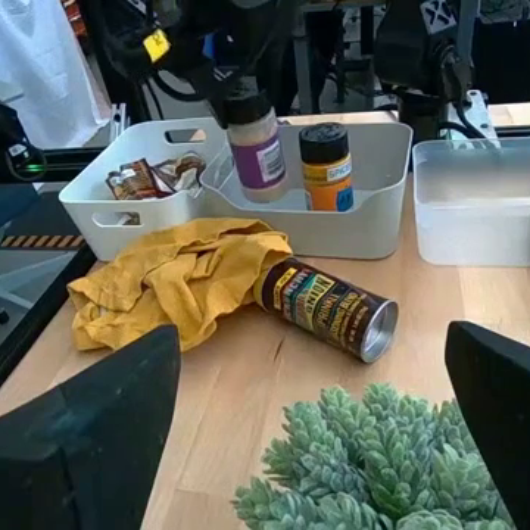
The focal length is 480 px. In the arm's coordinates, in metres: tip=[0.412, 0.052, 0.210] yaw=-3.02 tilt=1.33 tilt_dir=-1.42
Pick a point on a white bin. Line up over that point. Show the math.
White bin: pixel (482, 227)
Going straight down, the gripper lands at: (332, 516)
Error right in the image ~ 0.150 m
Error up in the image ~ 0.267 m
Image right, in the arm's axes = (cos(yaw), sin(yaw)) = (cos(-3.02), sin(-3.02)) = (-0.993, -0.121)
Image up, in the arm's axes = (-sin(yaw), cos(yaw)) = (0.121, -0.993)
Move = error right * image right + error up * image up = 0.150 * (-0.993, -0.121) + 0.267 * (0.121, -0.993) = (-0.117, -0.283) m
Goal = tip + move = (0.412, 0.052) + (-0.117, -0.283) = (0.295, -0.231) m
Length of the move = sqrt((-0.117)**2 + (-0.283)**2) = 0.306 m
Already lined up (within 0.02 m)? 0.306 >= 0.02, so no
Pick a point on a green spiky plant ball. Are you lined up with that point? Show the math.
Green spiky plant ball: pixel (377, 468)
Going straight down, the gripper lands at: (332, 516)
Error right in the image ~ 0.017 m
Error up in the image ~ 0.014 m
Image right, in the arm's axes = (cos(yaw), sin(yaw)) = (cos(-3.02), sin(-3.02)) = (-0.993, -0.121)
Image up, in the arm's axes = (-sin(yaw), cos(yaw)) = (0.121, -0.993)
Move = error right * image right + error up * image up = 0.017 * (-0.993, -0.121) + 0.014 * (0.121, -0.993) = (-0.015, -0.016) m
Goal = tip + move = (0.412, 0.052) + (-0.015, -0.016) = (0.397, 0.036) m
Length of the move = sqrt((-0.015)**2 + (-0.016)**2) = 0.022 m
Lined up (within 0.02 m)? 0.022 >= 0.02, so no
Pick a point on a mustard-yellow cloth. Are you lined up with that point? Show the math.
Mustard-yellow cloth: pixel (177, 280)
Going straight down, the gripper lands at: (332, 516)
Error right in the image ~ -0.099 m
Error up in the image ~ 0.226 m
Image right, in the arm's axes = (cos(yaw), sin(yaw)) = (cos(-3.02), sin(-3.02)) = (-0.993, -0.121)
Image up, in the arm's axes = (-sin(yaw), cos(yaw)) = (0.121, -0.993)
Move = error right * image right + error up * image up = -0.099 * (-0.993, -0.121) + 0.226 * (0.121, -0.993) = (0.126, -0.212) m
Goal = tip + move = (0.412, 0.052) + (0.126, -0.212) = (0.538, -0.160) m
Length of the move = sqrt(0.126**2 + (-0.212)**2) = 0.247 m
Lined up (within 0.02 m)? 0.247 >= 0.02, so no
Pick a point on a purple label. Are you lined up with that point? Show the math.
Purple label: pixel (259, 159)
Going straight down, the gripper lands at: (332, 516)
Error right in the image ~ -0.028 m
Error up in the image ~ 0.326 m
Image right, in the arm's axes = (cos(yaw), sin(yaw)) = (cos(-3.02), sin(-3.02)) = (-0.993, -0.121)
Image up, in the arm's axes = (-sin(yaw), cos(yaw)) = (0.121, -0.993)
Move = error right * image right + error up * image up = -0.028 * (-0.993, -0.121) + 0.326 * (0.121, -0.993) = (0.067, -0.320) m
Goal = tip + move = (0.412, 0.052) + (0.067, -0.320) = (0.479, -0.268) m
Length of the move = sqrt(0.067**2 + (-0.320)**2) = 0.327 m
Lined up (within 0.02 m)? 0.327 >= 0.02, so no
